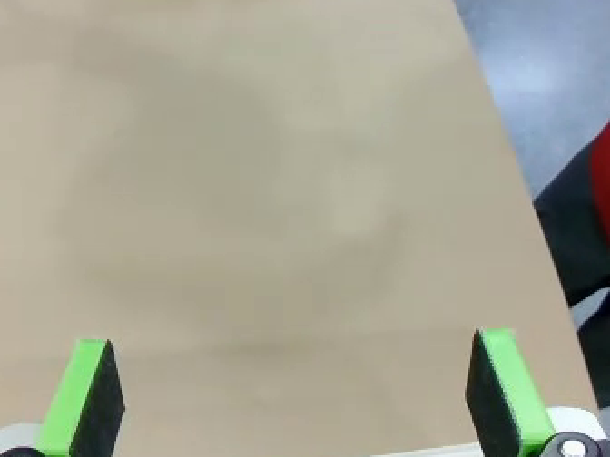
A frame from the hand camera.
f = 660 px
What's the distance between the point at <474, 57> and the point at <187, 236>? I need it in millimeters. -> 344 mm
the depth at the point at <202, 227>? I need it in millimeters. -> 533 mm
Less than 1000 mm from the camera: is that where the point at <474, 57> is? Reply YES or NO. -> YES
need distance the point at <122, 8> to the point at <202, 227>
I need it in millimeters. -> 275 mm
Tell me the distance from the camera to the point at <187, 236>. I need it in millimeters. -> 529 mm
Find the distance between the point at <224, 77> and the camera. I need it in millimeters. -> 609 mm
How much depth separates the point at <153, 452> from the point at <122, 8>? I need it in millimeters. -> 200 mm
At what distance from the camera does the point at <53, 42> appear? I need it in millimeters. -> 617 mm
